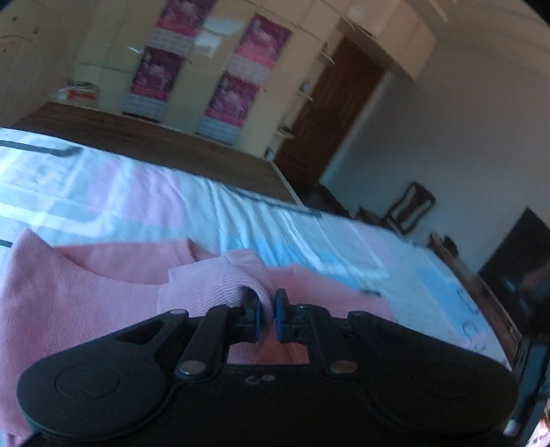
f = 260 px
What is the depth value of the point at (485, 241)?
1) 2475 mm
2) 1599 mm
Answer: 2) 1599 mm
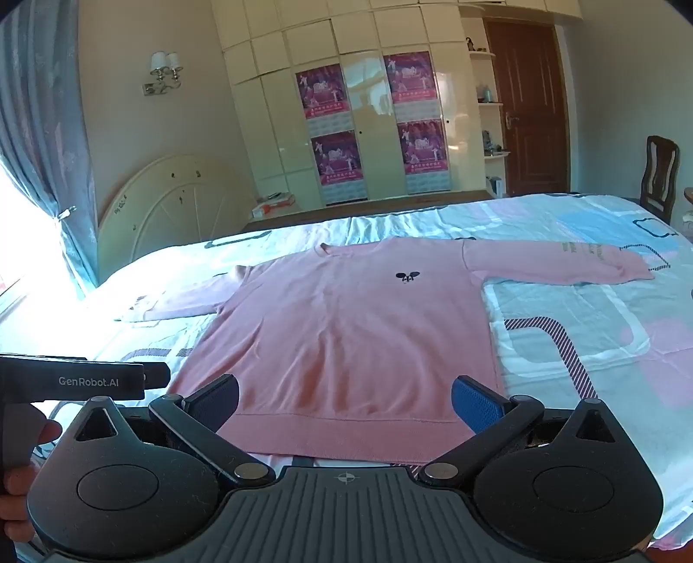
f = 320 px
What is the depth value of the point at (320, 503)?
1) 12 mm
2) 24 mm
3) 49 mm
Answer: 3) 49 mm
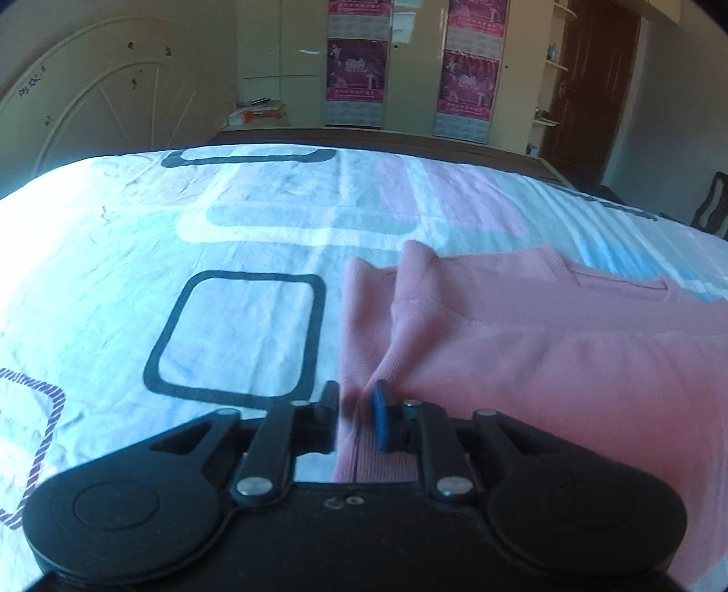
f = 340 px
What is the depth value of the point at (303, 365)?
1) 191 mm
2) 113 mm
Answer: 1) 191 mm
